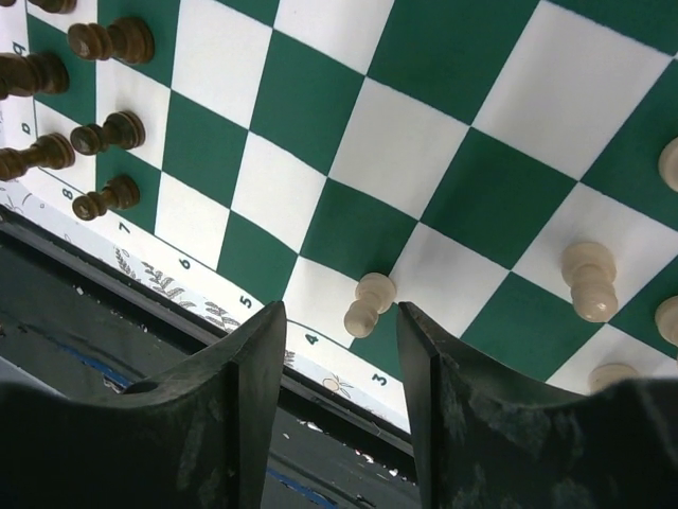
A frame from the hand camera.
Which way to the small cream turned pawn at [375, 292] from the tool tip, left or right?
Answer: Right.
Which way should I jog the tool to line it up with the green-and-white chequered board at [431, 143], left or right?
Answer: Right.
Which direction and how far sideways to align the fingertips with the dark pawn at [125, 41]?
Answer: 7.7 cm left.
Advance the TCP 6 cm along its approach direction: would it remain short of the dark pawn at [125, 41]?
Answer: Yes.
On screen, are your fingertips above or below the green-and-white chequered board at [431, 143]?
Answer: Below.
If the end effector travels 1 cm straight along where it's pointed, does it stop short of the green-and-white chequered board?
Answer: Yes.
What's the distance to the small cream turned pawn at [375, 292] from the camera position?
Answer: 16.2 cm.
